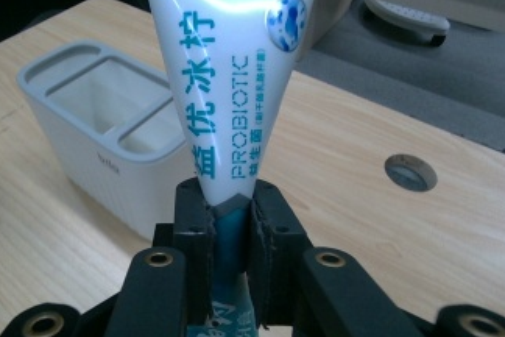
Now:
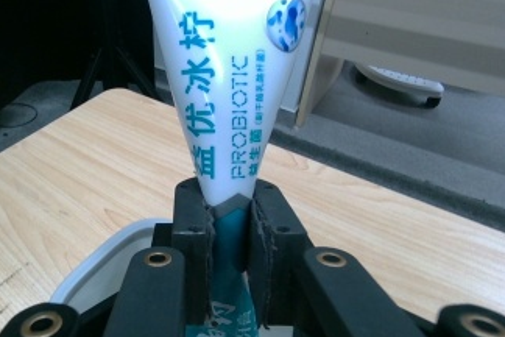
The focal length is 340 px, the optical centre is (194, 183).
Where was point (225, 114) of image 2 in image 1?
moved
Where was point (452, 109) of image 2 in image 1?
[456, 49]
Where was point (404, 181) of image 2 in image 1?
hidden
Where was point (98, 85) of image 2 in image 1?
hidden
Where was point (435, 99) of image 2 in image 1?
[440, 36]
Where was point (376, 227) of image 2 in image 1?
hidden
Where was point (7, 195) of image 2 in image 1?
[11, 68]
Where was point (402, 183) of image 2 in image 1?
hidden
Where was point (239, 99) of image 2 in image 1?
moved
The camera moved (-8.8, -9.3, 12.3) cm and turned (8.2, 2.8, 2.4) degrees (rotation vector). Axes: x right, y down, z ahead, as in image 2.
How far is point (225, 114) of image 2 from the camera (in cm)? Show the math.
Same point in image 1: it moved, so can't triangulate
Depth ≈ 7.8 cm
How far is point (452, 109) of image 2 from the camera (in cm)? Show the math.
Same point in image 1: (456, 49)
Lens distortion: small
With the camera's turn undone = (456, 49) rotated by (-8.2, -2.8, -2.4) degrees = (415, 97)
Shift in x = 415 - 452 = -37 px
Pixels from centre = 415 - 194 = 221 px
Depth = (focal length * move right - pixels from centre * move ahead) / shift = (340 * (-8.8) - 221 * 12.3) / (-37) = (-2992 - 2718.3) / (-37) = -5710.3 / (-37) = 154.3 cm
